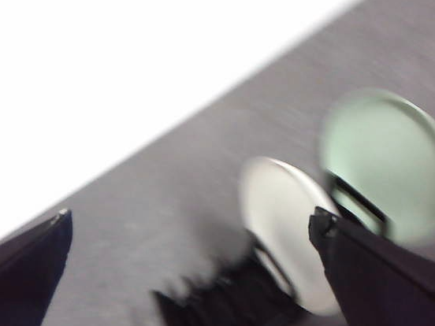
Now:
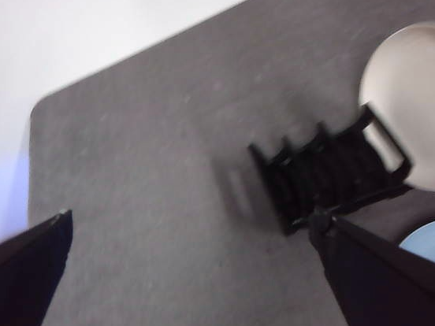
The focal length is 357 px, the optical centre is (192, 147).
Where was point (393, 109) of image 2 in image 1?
[273, 231]
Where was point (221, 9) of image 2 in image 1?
[133, 153]
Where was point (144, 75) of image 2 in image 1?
hidden
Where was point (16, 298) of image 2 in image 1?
on the gripper
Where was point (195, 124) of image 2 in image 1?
[113, 271]
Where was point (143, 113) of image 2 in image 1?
hidden
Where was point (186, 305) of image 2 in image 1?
out of view
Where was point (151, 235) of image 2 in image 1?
out of view
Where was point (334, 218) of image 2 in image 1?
on the gripper
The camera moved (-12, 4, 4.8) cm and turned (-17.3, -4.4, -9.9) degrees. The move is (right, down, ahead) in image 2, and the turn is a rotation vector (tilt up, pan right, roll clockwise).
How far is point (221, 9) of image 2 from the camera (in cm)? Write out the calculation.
In image 1: (133, 153)
Lens distortion: small
With the camera's turn undone = (133, 153) rotated by (17.3, 4.4, 9.9) degrees = (168, 35)
Parallax in x = 168 - 221 = -53 px
Pixels from centre = 168 - 192 = -24 px
Depth = (focal length * move right - pixels from centre * move ahead) / parallax = (357 * (-12) - (-24) * 4.8) / (-53) = (-4284 - (-115.2)) / (-53) = -4168.8 / (-53) = 78.7 cm
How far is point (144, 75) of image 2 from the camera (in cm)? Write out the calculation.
In image 1: hidden, so can't triangulate
Depth by eye ~ 80.0 cm
